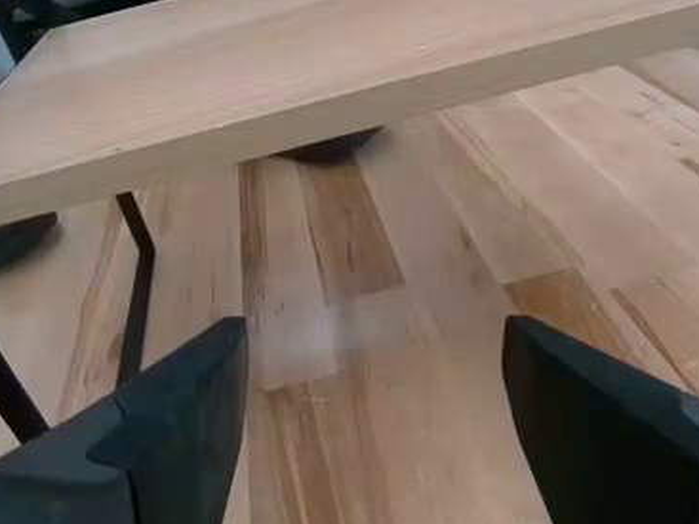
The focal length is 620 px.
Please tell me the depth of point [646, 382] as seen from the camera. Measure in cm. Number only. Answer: 8.1
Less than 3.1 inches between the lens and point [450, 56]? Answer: Nope.
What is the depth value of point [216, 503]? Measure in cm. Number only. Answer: 8.5
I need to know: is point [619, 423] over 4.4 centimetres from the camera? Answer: Yep.
